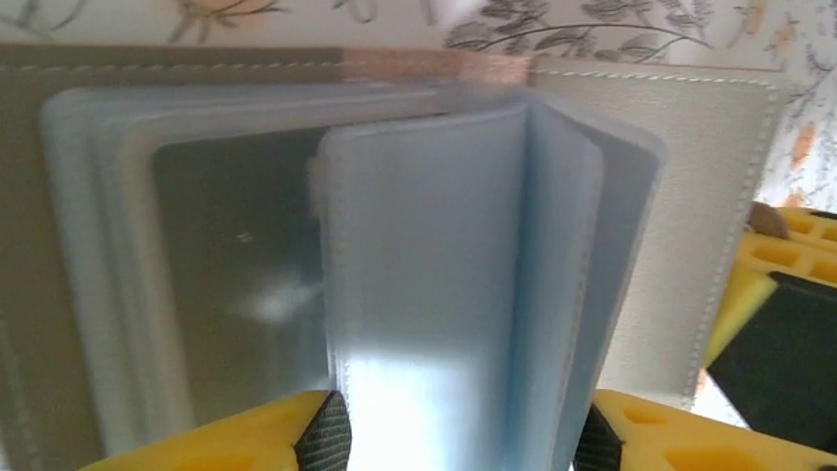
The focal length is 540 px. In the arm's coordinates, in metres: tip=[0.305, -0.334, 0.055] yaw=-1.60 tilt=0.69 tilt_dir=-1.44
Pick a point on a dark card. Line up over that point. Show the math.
Dark card: at (230, 243)
Going straight down, the gripper lands at: (431, 390)
Gap right in the image ≈ -0.023 m
Gap up in the image ≈ 0.026 m
Image right, in the arm's axes = (cos(yaw), sin(yaw)) = (cos(-1.60), sin(-1.60)) = (-0.029, -1.000)
Image up, in the arm's axes = (-sin(yaw), cos(yaw)) = (1.000, -0.029)
Move = gap right × image right + gap up × image up = -0.023 × (-0.029, -1.000) + 0.026 × (1.000, -0.029) = (0.027, 0.022) m
Target = tip + move = (0.305, -0.334) + (0.027, 0.022) = (0.332, -0.312) m
Length of the move = √(0.027² + 0.022²) = 0.035 m
Lined up before moving (within 0.02 m)? 0.035 ≥ 0.02, so no
